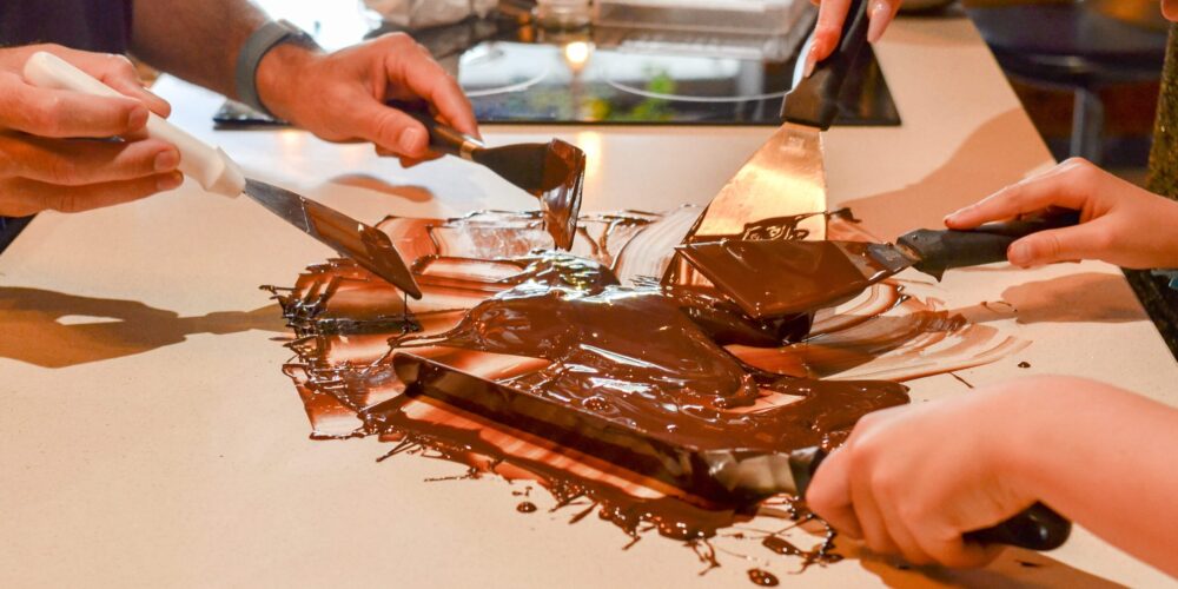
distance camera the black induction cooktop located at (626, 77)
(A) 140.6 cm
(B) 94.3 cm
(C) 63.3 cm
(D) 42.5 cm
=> (A)
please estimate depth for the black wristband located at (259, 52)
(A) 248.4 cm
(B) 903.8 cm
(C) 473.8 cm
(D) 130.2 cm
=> (D)
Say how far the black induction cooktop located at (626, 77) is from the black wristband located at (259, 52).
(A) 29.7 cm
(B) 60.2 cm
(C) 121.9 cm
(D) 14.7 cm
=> (A)
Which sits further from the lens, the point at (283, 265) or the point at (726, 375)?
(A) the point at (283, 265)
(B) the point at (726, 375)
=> (A)
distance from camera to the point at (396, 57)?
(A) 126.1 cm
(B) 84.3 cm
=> (A)
